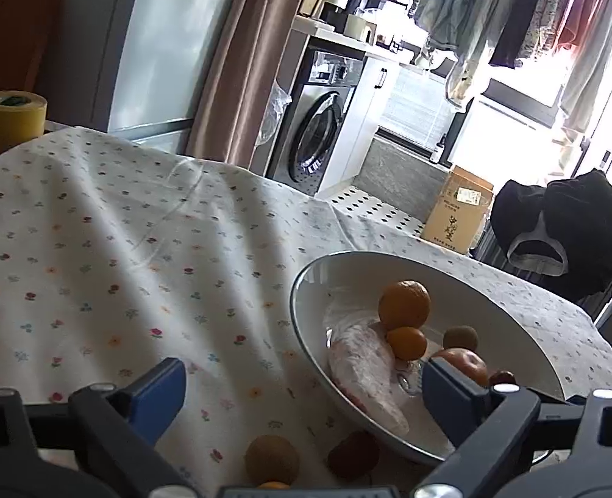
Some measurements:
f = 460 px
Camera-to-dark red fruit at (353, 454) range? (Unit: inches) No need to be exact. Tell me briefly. The dark red fruit at (353, 454) sits about 8 inches away.
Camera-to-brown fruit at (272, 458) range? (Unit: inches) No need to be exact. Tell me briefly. The brown fruit at (272, 458) sits about 7 inches away.
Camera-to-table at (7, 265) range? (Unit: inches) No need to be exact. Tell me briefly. The table at (7, 265) sits about 10 inches away.
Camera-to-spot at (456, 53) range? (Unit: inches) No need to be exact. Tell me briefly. The spot at (456, 53) sits about 73 inches away.
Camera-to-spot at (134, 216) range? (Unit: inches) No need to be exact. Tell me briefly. The spot at (134, 216) sits about 14 inches away.
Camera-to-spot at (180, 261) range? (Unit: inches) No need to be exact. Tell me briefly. The spot at (180, 261) sits about 13 inches away.
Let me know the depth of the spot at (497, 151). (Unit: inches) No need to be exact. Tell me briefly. 99 inches from the camera.
